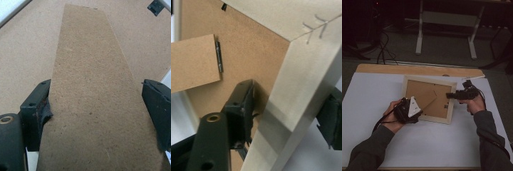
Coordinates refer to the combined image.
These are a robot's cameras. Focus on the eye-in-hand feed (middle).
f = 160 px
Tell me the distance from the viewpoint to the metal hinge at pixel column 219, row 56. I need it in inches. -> I'd say 6.3 in.
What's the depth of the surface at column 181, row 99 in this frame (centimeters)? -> 29.4 cm.
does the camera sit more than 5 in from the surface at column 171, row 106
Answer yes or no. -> yes
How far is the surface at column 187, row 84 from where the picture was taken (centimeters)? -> Estimated at 16.2 cm.
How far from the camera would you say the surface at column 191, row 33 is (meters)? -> It's 0.224 m away.
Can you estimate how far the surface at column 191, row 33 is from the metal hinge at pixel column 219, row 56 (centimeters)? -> I'd say 9.3 cm.
